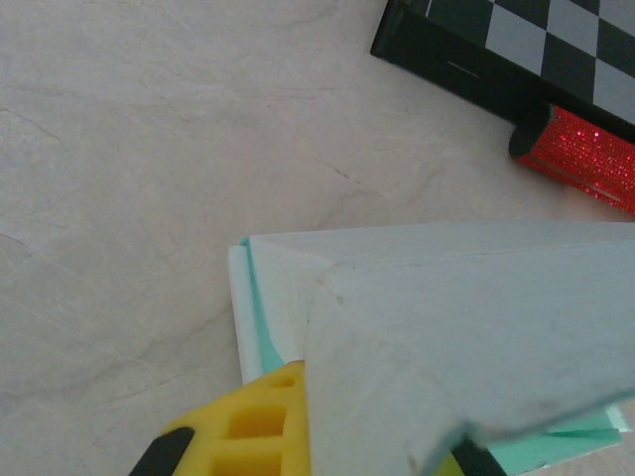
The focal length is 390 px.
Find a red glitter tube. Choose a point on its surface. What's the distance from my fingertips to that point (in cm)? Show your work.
Where the fingertips would meet: at (315, 386), depth ≈ 9.3 cm
Red glitter tube: at (554, 141), depth ≈ 23.4 cm
Forward = object depth − fingertip depth = 23.4 − 9.3 = 14.1 cm
Right of the fingertips ≈ 14.6 cm
Down from the fingertips ≈ -9.5 cm
Distance = √(forward² + right² + down²) = √(14.1² + 14.6² + (-9.5)²) = 22.4 cm
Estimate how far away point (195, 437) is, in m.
0.061
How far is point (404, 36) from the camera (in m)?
0.239
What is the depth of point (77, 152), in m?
0.191
